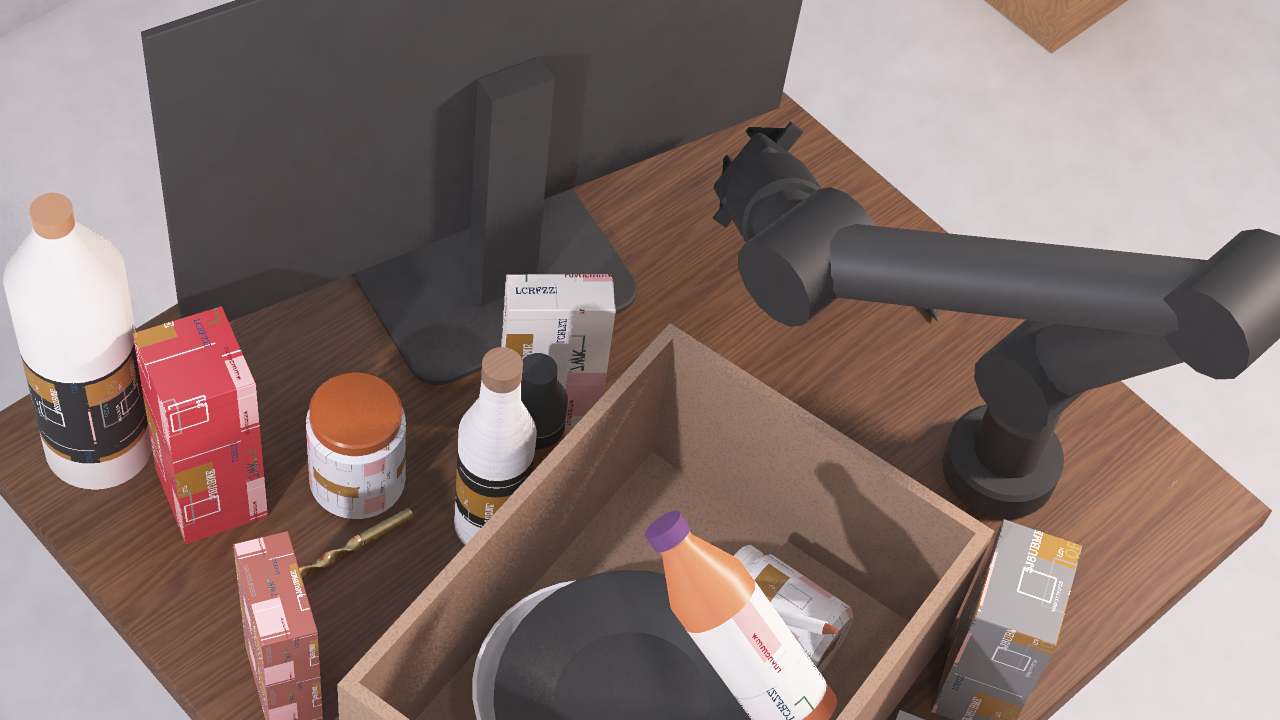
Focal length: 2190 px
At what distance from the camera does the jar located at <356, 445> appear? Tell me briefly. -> Seen from the camera, the jar located at <356, 445> lies at a depth of 5.6 ft.
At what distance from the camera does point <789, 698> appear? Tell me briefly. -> Seen from the camera, point <789, 698> lies at a depth of 5.1 ft.
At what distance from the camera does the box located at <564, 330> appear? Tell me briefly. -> Seen from the camera, the box located at <564, 330> lies at a depth of 5.7 ft.
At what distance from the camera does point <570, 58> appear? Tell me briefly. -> Seen from the camera, point <570, 58> lies at a depth of 5.7 ft.
